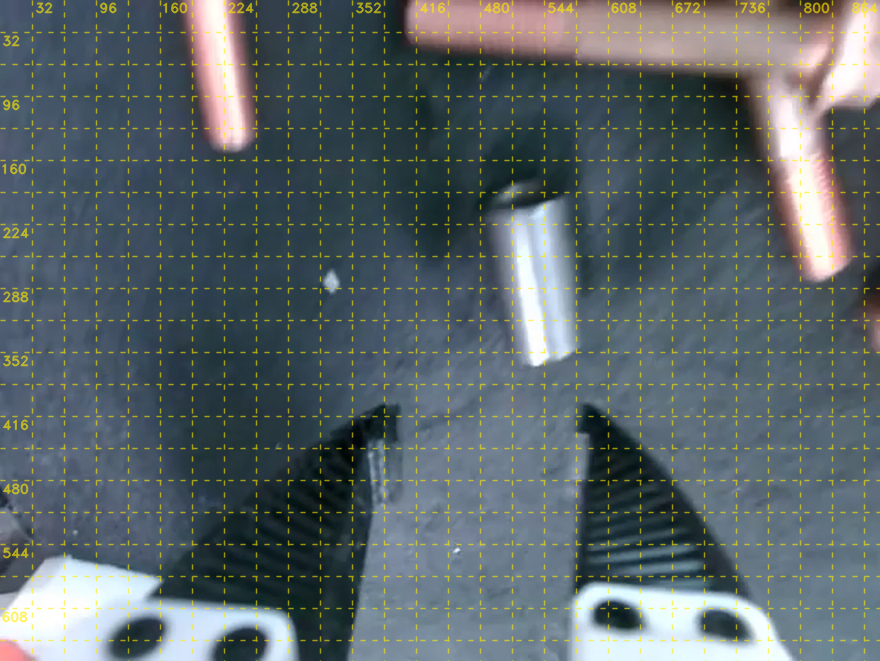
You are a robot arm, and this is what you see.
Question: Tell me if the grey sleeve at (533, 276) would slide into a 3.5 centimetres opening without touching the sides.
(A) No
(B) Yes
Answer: (B)

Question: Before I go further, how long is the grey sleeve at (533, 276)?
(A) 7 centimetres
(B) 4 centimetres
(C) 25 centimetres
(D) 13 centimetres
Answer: (B)

